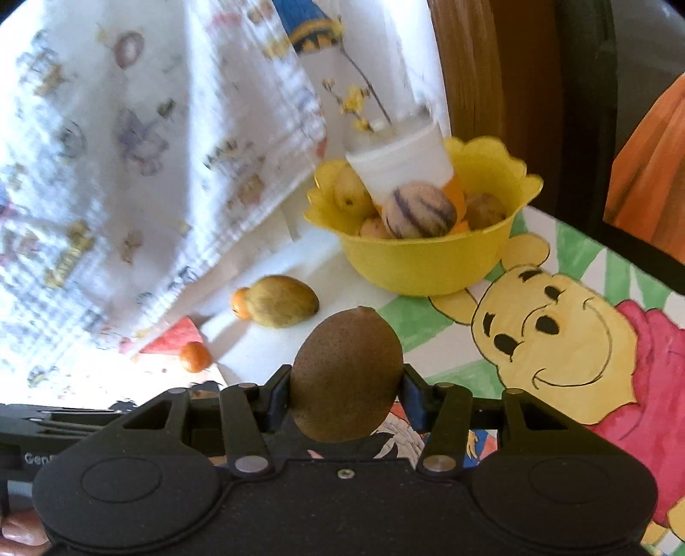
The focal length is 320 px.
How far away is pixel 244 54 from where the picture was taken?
21.5 centimetres

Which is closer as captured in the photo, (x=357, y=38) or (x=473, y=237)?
(x=473, y=237)

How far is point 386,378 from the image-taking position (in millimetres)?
117

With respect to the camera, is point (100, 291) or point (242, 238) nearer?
point (100, 291)

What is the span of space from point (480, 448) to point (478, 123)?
334 mm

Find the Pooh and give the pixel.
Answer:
(552, 338)

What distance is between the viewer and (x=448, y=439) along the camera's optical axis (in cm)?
6.5

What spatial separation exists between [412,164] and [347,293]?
0.152 m

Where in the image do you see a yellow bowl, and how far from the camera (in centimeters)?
(427,269), 23.9 centimeters

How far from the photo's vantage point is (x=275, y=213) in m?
0.340

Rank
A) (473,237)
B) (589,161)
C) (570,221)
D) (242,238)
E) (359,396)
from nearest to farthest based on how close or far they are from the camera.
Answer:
(359,396)
(473,237)
(242,238)
(589,161)
(570,221)

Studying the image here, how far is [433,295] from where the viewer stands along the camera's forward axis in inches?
11.77

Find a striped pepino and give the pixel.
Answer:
(418,210)

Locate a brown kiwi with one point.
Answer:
(347,376)

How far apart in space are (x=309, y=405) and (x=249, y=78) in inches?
10.78

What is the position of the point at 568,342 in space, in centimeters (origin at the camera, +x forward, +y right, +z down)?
(22.1, 18.8, 4.0)

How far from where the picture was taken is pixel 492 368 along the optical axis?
0.749 ft

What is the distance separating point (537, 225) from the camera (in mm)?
313

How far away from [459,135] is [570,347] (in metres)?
0.275

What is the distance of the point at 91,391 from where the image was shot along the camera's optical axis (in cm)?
29.8

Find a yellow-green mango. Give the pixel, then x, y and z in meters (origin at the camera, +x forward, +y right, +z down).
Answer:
(282, 307), at (0.288, -0.058, 0.011)

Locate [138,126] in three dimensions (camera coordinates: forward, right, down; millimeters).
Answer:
(204, -179, -146)
